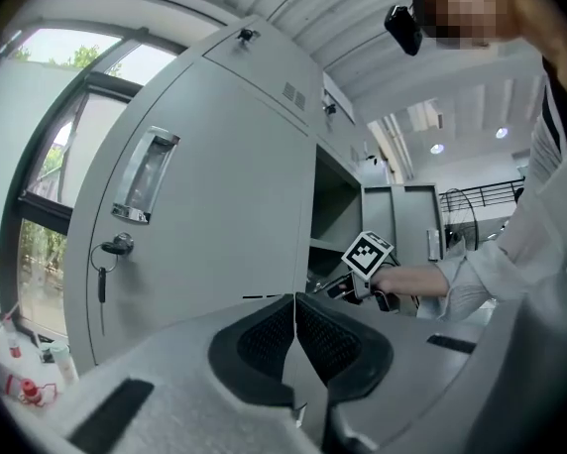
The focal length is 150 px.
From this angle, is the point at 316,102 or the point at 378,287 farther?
the point at 316,102

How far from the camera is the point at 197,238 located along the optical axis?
152 millimetres

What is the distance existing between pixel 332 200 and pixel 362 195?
0.122 m

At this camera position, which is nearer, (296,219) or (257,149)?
(257,149)

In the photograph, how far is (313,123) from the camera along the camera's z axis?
0.318 m

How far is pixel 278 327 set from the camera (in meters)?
0.084

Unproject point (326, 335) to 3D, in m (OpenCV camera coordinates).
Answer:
(0.023, 0.060, 0.071)

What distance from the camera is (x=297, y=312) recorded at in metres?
0.101

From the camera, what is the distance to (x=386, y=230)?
405mm

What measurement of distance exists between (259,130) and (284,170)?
80 mm

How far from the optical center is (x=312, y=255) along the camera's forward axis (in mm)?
567

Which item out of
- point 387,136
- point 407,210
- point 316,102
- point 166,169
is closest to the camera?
point 166,169

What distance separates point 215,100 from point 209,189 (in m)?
0.141

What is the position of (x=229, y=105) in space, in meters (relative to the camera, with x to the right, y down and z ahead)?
(-0.083, -0.183, 0.181)

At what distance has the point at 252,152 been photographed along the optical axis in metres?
0.204

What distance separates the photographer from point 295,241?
0.245 meters

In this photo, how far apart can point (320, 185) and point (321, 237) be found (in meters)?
0.195

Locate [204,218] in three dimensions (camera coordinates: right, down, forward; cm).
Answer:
(-8.9, -0.9, 15.8)

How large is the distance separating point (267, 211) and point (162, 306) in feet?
0.566

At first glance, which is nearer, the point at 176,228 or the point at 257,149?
the point at 176,228

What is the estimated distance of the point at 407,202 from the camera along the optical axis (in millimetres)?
384

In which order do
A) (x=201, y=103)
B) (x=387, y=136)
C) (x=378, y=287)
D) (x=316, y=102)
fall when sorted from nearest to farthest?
1. (x=201, y=103)
2. (x=378, y=287)
3. (x=316, y=102)
4. (x=387, y=136)

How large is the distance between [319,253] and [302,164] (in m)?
0.364
